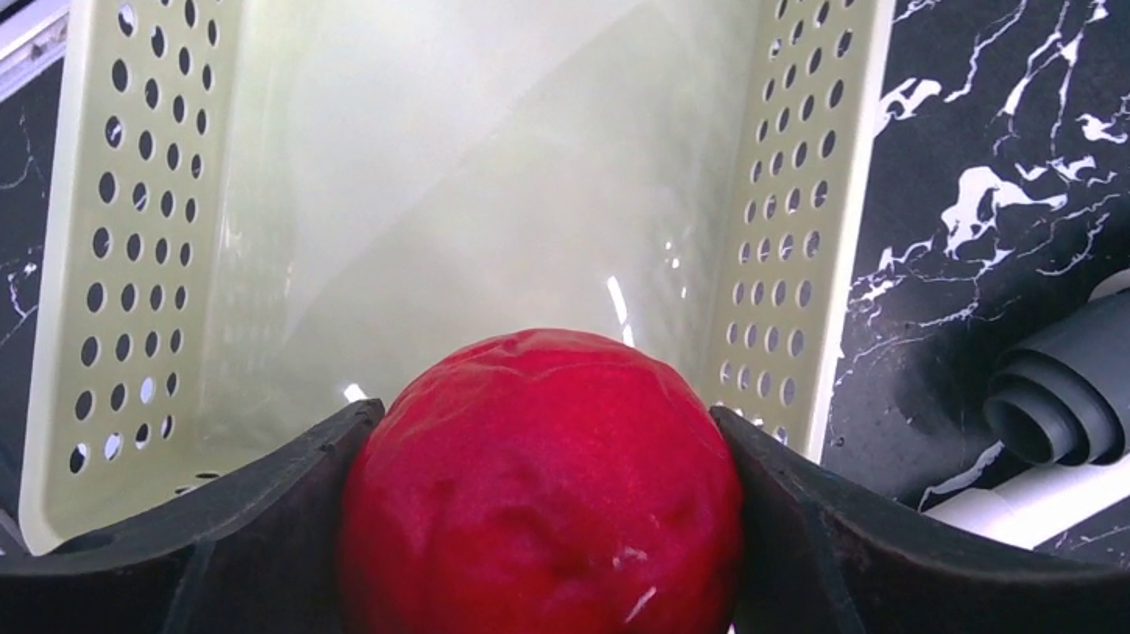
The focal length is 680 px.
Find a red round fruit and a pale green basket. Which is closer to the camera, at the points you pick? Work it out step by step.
Red round fruit: at (543, 533), depth ≈ 9.0 cm
Pale green basket: at (406, 156), depth ≈ 24.8 cm
Compare the depths: 9.0 < 24.8
Closer: red round fruit
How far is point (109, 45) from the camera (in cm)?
16.8
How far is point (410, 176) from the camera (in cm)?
24.9
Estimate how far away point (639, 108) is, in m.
0.256
